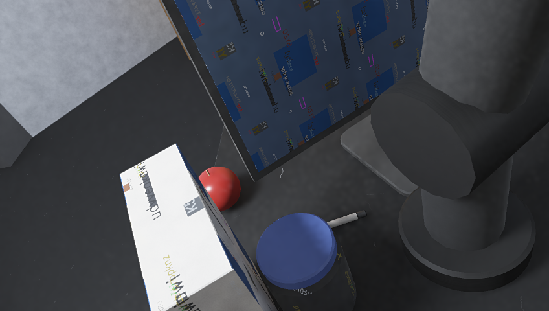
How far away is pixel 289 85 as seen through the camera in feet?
1.40

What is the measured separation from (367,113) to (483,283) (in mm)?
329

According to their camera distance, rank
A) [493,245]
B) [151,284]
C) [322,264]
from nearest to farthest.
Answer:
[151,284] → [322,264] → [493,245]

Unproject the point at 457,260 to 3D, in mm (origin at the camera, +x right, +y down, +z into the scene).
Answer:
(183, 105, 407)

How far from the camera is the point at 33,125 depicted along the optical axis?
7.989ft

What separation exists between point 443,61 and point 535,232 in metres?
0.25

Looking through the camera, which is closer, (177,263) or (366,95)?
(177,263)

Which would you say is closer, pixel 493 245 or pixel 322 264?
pixel 322 264

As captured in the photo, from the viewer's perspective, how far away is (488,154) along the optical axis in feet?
0.93

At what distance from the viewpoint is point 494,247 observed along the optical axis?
40.4 cm

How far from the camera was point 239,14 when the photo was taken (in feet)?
1.19

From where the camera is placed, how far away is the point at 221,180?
0.57m

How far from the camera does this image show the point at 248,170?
18.07 inches

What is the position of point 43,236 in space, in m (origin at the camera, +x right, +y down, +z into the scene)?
(-1.002, 0.352, 1.759)

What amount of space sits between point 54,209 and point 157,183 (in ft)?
5.89

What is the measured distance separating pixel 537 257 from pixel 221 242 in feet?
1.12

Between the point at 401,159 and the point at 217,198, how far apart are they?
0.29 m

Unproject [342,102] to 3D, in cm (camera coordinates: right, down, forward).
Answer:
(7.9, -6.2, 47.5)

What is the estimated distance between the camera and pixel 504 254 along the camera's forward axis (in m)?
0.40

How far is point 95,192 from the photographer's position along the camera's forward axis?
1867mm

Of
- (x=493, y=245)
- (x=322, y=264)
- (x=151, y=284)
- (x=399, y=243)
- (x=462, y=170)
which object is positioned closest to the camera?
(x=151, y=284)

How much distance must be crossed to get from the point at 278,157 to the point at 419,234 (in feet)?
0.58
